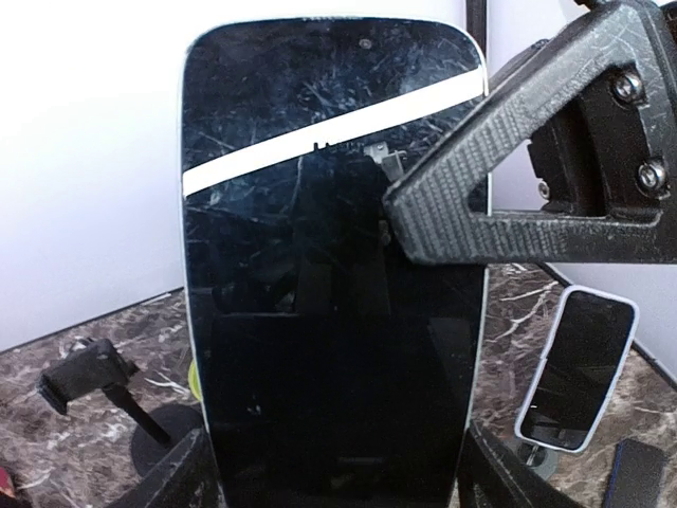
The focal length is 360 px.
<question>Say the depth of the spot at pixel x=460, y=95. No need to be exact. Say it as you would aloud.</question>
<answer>seven centimetres</answer>
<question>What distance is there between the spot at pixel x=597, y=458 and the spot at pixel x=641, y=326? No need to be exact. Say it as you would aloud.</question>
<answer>twenty-seven centimetres</answer>
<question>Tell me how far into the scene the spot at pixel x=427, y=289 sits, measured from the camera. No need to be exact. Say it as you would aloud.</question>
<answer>eight centimetres</answer>
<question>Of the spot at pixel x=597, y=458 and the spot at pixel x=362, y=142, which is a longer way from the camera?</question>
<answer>the spot at pixel x=597, y=458</answer>
